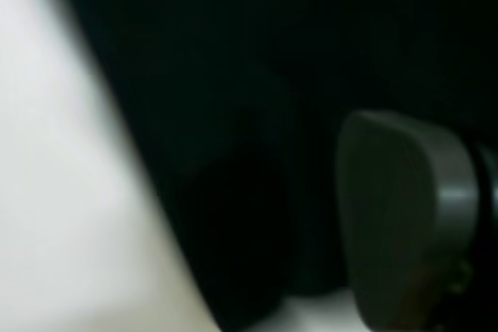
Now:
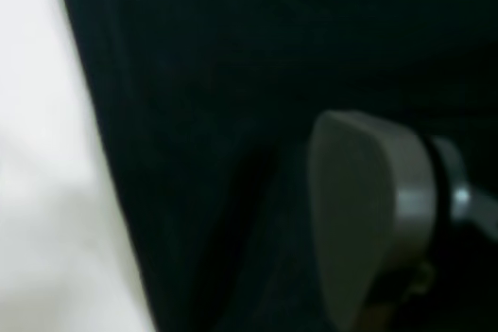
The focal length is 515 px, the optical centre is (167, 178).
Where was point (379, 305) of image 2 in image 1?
on the gripper
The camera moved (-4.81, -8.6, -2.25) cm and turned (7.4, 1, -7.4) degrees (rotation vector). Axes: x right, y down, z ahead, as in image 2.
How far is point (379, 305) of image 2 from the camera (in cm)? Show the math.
Same point in image 1: it moves with the camera, so can't triangulate
Depth: about 7.8 cm
